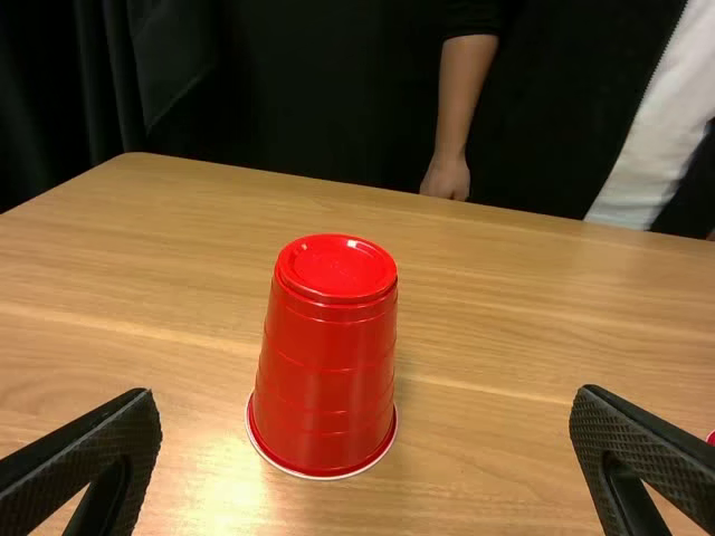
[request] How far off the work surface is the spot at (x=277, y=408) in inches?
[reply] Its height is 1.6 in.
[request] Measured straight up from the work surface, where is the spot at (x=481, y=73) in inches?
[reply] It's 6.2 in up.
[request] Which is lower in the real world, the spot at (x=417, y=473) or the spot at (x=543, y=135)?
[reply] The spot at (x=417, y=473) is lower.
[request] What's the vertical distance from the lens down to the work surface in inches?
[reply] It's 9.1 in up.
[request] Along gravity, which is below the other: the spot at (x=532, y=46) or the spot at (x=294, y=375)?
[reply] The spot at (x=294, y=375) is lower.
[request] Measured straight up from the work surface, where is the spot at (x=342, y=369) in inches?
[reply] It's 3.0 in up.
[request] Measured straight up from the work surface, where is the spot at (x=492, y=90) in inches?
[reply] It's 5.4 in up.
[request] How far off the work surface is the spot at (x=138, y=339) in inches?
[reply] It's 0.0 in up.
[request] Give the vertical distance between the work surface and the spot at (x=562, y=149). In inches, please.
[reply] Its height is 3.1 in.
